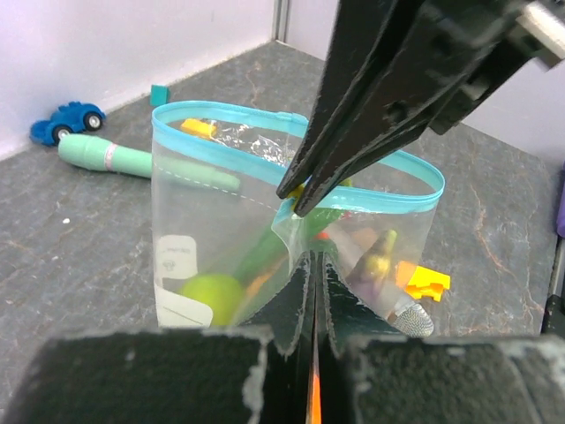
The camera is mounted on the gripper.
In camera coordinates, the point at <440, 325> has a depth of 17.0 in.
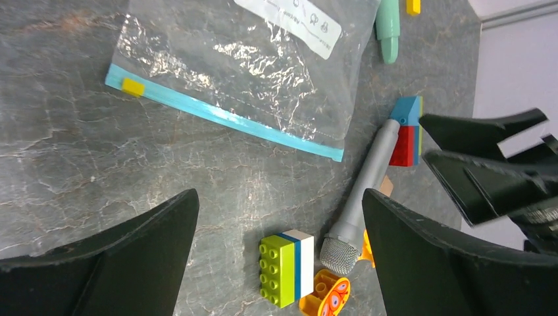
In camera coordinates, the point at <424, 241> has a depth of 3.3 in.
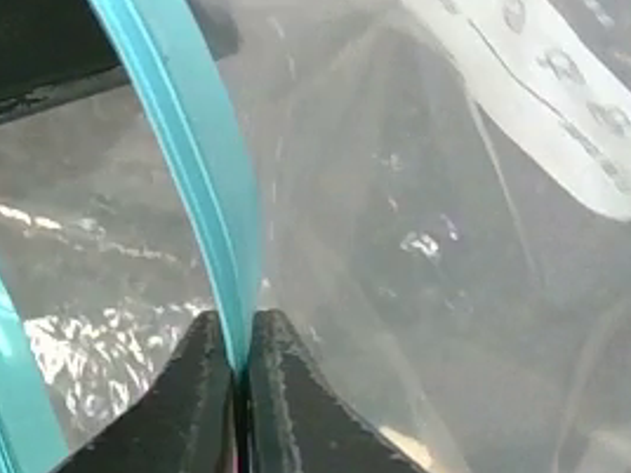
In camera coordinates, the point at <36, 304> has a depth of 16.2 in.
